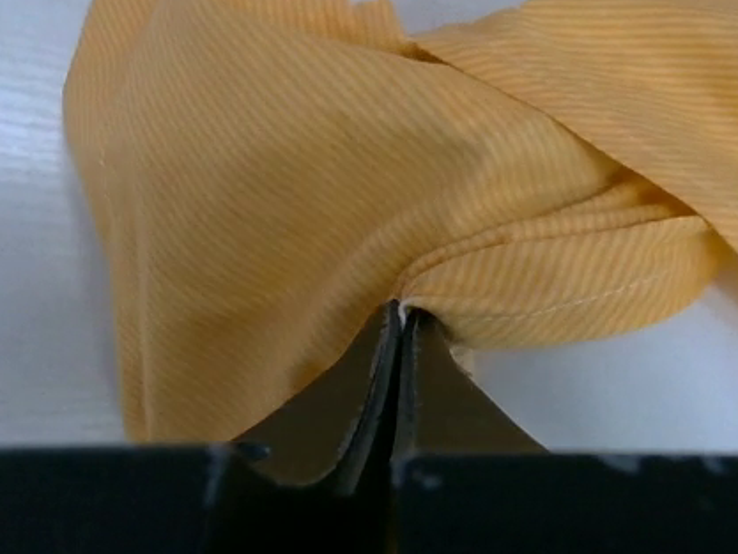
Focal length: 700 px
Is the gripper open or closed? The gripper is closed, with its tips pinched together.
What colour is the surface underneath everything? White or pale grey
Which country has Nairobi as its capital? Kenya
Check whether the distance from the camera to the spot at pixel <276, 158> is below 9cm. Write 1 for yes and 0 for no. 0
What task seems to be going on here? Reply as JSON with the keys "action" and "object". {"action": "gripping or handling", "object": "striped cloth"}
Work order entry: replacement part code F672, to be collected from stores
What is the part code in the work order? F672
